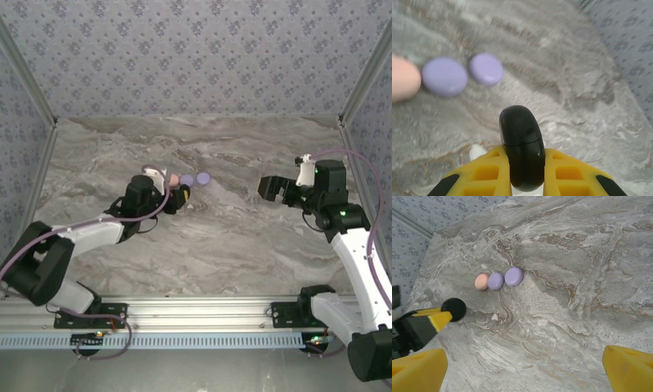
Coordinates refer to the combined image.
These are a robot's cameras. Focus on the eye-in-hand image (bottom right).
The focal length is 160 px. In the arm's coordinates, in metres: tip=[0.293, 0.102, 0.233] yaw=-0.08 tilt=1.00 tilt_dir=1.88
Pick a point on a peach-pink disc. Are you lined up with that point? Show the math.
Peach-pink disc: pixel (481, 281)
Going straight down, the gripper lands at: (591, 363)
Offset right in the image ≈ -0.248 m
Offset up in the image ≈ 0.220 m
Image right, in the arm's axes = (cos(yaw), sin(yaw)) = (cos(-0.08), sin(-0.08)) = (0.997, -0.080)
Image up, in the arm's axes = (-sin(yaw), cos(yaw)) = (0.080, 0.997)
Move = offset right × image right + offset up × image up = -0.248 × (0.997, -0.080) + 0.220 × (0.080, 0.997) = (-0.230, 0.239) m
Goal = tip + move = (0.293, 0.102) + (-0.230, 0.239) = (0.063, 0.341) m
Length of the move = √((-0.230)² + 0.239²) = 0.332 m
Lined up (within 0.02 m)? 0.332 ≥ 0.02, so no
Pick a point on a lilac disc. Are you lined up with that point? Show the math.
Lilac disc: pixel (495, 280)
Going straight down, the gripper lands at: (591, 363)
Offset right in the image ≈ -0.196 m
Offset up in the image ≈ 0.207 m
Image right, in the arm's axes = (cos(yaw), sin(yaw)) = (cos(-0.08), sin(-0.08)) = (0.997, -0.080)
Image up, in the arm's axes = (-sin(yaw), cos(yaw)) = (0.080, 0.997)
Move = offset right × image right + offset up × image up = -0.196 × (0.997, -0.080) + 0.207 × (0.080, 0.997) = (-0.179, 0.222) m
Goal = tip + move = (0.293, 0.102) + (-0.179, 0.222) = (0.114, 0.324) m
Length of the move = √((-0.179)² + 0.222²) = 0.285 m
Lined up (within 0.02 m)? 0.285 ≥ 0.02, so no
